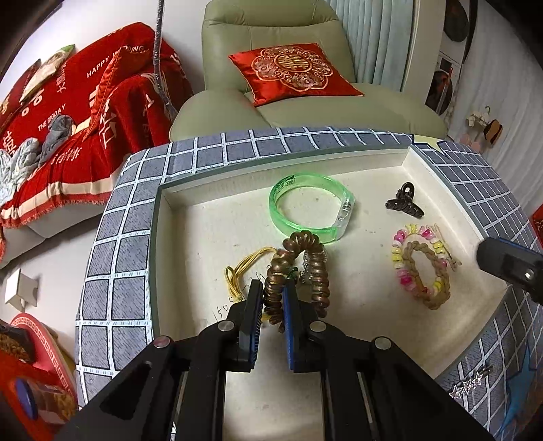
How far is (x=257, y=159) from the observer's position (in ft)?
0.59

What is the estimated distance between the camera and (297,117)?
1.679 ft

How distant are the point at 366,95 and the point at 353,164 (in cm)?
68.0

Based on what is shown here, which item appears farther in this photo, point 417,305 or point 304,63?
point 304,63

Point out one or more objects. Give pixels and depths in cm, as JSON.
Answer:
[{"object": "tray", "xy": [190, 217], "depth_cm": 18.0}]

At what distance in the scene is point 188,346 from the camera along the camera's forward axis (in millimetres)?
70

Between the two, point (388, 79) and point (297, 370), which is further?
point (388, 79)

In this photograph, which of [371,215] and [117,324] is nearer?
[117,324]

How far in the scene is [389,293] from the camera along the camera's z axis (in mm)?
137

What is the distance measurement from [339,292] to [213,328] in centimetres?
9.5

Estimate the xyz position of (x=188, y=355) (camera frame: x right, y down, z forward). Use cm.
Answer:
(-3.3, 4.7, 6.5)

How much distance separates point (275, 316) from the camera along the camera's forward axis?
117mm

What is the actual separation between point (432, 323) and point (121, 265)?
0.878 ft

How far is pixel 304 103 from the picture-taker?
0.56m

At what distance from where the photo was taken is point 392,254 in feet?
0.50

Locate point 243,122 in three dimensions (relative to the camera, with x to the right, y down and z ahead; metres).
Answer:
(-0.073, -0.260, 0.445)

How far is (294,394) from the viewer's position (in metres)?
0.10

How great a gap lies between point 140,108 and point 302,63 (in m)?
0.59
